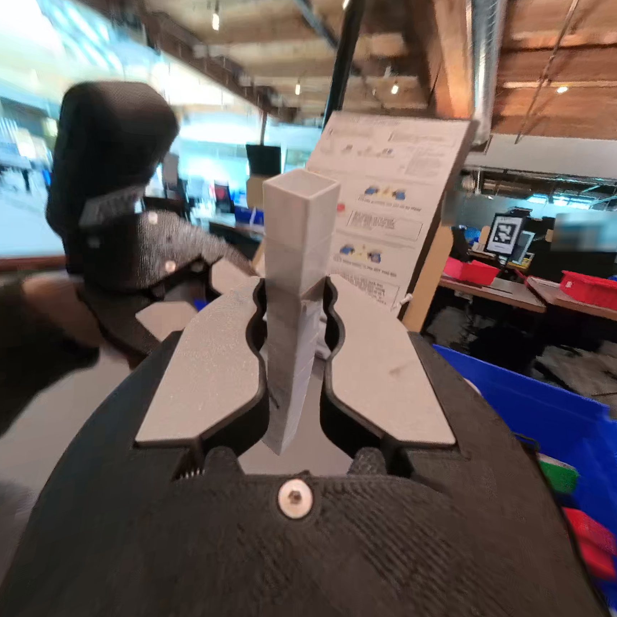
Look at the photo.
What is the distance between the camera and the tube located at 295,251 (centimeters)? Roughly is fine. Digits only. 11
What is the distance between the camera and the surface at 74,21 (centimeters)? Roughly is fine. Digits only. 387
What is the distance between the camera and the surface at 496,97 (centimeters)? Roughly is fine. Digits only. 502
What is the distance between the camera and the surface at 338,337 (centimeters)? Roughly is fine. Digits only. 9
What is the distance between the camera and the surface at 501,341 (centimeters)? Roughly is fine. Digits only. 189
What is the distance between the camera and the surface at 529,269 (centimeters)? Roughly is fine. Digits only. 235
